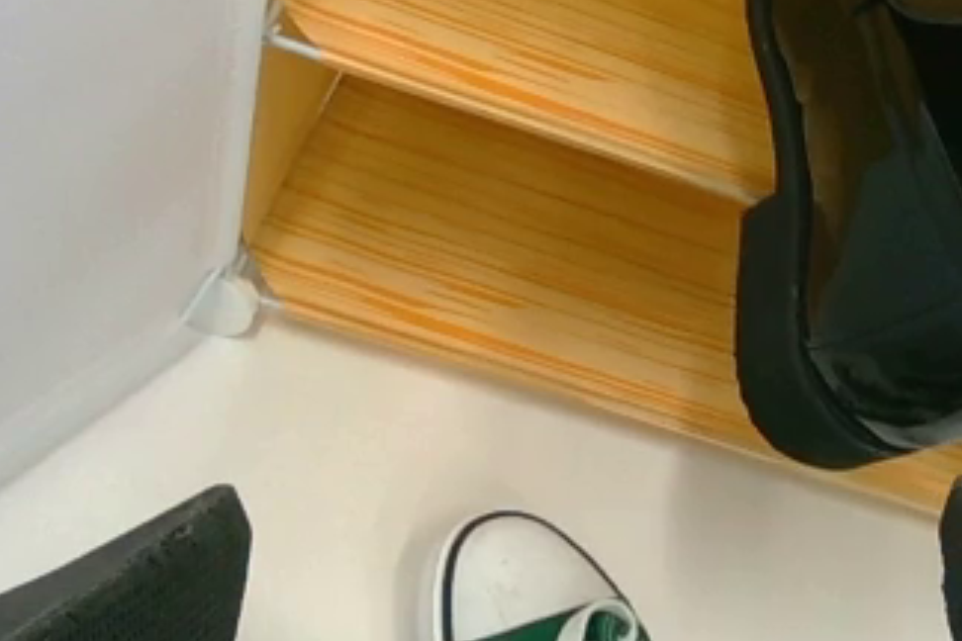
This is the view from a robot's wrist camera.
Query: If the robot moves its gripper to the right, does the gripper move toward the black shoe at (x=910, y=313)?
Result: Yes.
Query: Would advancing the gripper 7.7 cm along its pointing direction leave the fingertips short of the point level with the black shoe?
Result: Yes.
